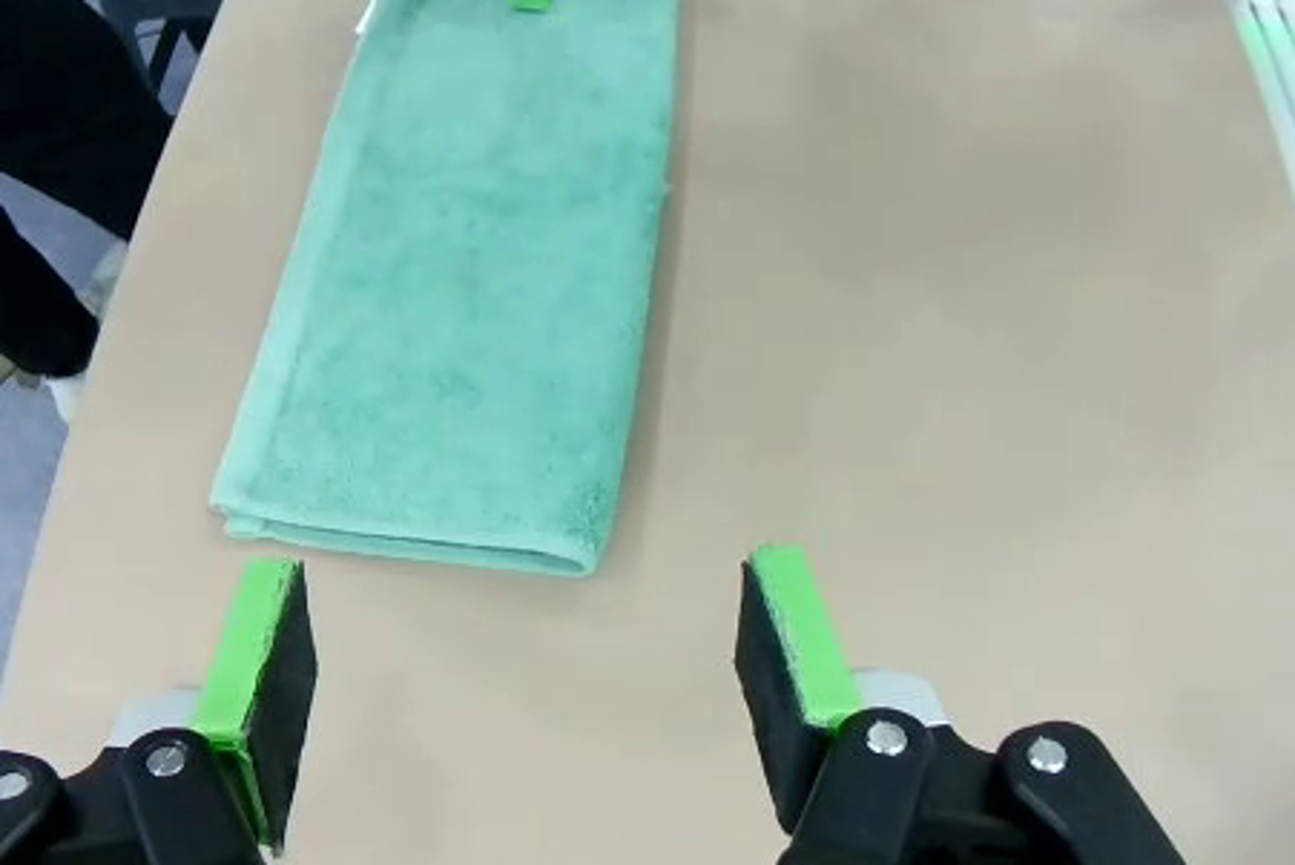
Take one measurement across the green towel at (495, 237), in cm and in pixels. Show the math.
True size ≈ 16.8 cm
Endpoints: (306, 210), (653, 261)
Apparent size = √((653 - 306)² + (261 - 210)²) = 351 px
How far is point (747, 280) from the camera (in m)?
0.450
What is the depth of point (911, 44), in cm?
50.2
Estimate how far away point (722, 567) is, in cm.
39.1
